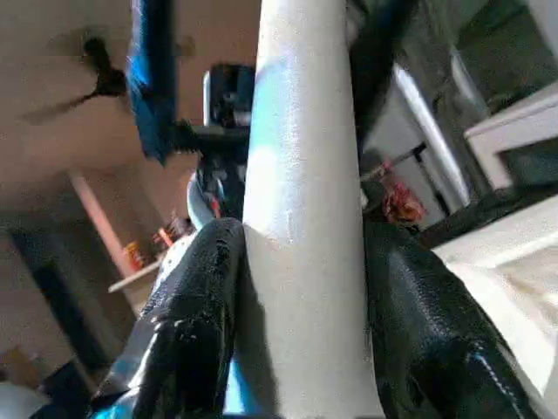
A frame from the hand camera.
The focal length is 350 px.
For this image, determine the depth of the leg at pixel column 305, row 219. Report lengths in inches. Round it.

It's roughly 4 inches from the lens.

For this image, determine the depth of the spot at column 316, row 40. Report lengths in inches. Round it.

It's roughly 5 inches from the lens.

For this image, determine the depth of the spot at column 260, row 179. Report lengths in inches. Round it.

It's roughly 4 inches from the lens.

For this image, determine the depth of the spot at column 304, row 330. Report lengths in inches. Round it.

It's roughly 3 inches from the lens.

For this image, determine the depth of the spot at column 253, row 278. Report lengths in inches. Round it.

It's roughly 4 inches from the lens.

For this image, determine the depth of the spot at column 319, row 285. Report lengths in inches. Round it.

It's roughly 4 inches from the lens.

